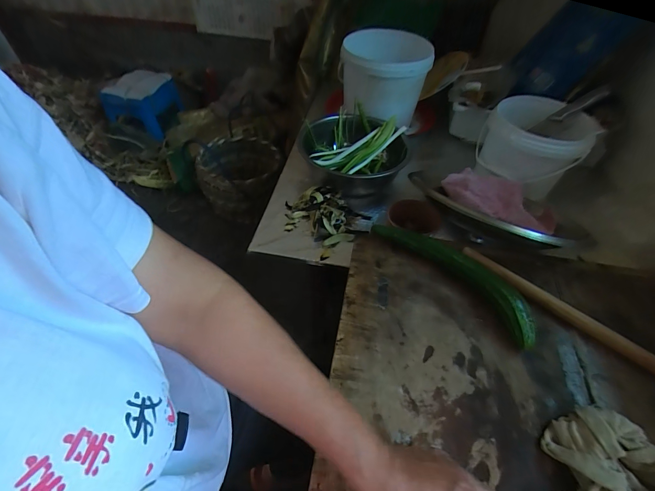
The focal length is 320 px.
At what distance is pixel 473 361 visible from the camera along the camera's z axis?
420mm

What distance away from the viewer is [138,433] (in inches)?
8.21

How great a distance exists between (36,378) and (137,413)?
0.066 m

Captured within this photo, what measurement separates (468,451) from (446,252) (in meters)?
0.266

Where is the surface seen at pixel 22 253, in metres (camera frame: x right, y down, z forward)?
(-0.158, 0.004, 0.166)

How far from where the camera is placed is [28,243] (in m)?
0.167

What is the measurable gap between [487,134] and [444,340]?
56.8 centimetres

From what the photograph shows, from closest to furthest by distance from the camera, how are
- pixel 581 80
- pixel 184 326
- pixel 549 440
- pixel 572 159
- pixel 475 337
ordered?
pixel 184 326, pixel 549 440, pixel 475 337, pixel 572 159, pixel 581 80

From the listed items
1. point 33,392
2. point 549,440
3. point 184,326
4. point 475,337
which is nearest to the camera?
point 33,392

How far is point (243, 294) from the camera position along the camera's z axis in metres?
0.297

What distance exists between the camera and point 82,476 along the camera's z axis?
0.178m

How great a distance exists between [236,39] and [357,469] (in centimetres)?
201.0

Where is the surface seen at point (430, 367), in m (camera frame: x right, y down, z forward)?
(0.132, 0.157, 0.412)

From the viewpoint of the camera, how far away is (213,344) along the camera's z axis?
0.281 m

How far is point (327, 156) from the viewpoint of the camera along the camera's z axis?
0.753m

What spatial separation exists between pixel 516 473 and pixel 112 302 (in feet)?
1.399

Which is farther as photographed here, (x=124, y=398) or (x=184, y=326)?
(x=184, y=326)

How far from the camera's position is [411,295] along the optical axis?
1.580ft

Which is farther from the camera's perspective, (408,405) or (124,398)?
(408,405)

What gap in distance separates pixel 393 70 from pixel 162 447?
89.5 centimetres

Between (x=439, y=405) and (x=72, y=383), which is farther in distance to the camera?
(x=439, y=405)

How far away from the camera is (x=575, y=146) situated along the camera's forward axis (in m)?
0.660

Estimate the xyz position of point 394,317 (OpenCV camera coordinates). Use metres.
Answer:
(0.095, 0.103, 0.458)
